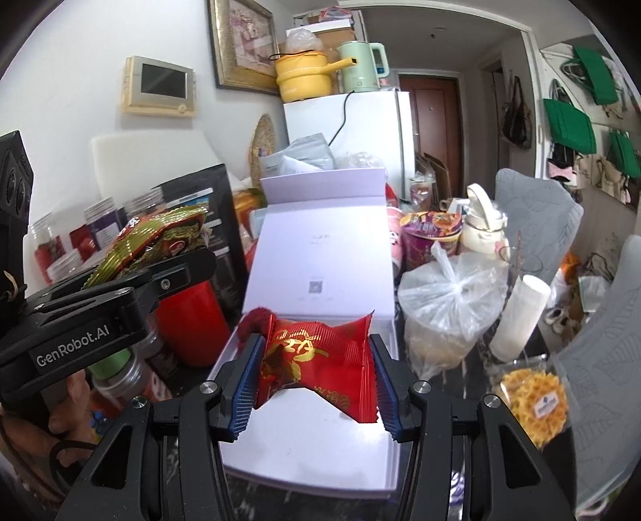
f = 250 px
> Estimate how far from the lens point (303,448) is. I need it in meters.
0.231 meters
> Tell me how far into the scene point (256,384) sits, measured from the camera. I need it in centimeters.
9.4 centimeters
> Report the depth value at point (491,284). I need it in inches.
10.3 inches
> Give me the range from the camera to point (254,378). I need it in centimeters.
9.1 centimeters
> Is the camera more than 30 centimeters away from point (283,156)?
yes
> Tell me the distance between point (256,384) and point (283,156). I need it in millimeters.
568 millimeters
